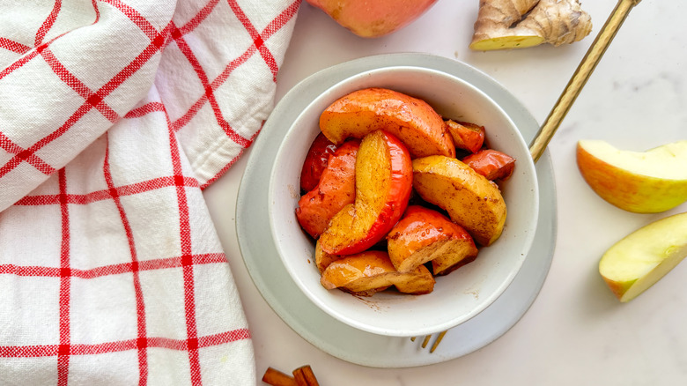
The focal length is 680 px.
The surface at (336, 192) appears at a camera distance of 0.350 m.
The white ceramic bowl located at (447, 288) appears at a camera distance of 0.365 m.
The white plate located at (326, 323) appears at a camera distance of 0.411 m.
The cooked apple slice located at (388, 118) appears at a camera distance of 0.340 m.
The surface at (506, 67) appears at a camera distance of 0.438 m.
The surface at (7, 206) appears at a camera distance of 0.406 m.
